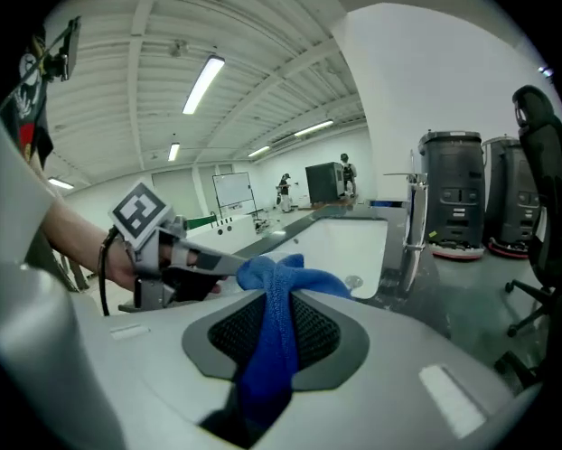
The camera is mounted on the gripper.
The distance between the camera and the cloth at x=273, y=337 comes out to 91 millimetres.
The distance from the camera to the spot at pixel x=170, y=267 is 136 millimetres.
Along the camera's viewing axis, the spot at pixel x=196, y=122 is 2408 millimetres out.
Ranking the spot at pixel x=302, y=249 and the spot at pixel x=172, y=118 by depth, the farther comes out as the spot at pixel x=172, y=118.
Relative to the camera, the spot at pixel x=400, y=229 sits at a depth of 356 millimetres.
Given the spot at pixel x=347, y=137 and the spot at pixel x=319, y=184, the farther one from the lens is the spot at pixel x=347, y=137.
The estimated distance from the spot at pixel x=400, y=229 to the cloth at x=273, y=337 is 478 millimetres.
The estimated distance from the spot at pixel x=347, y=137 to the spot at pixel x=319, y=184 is 3440 millimetres.
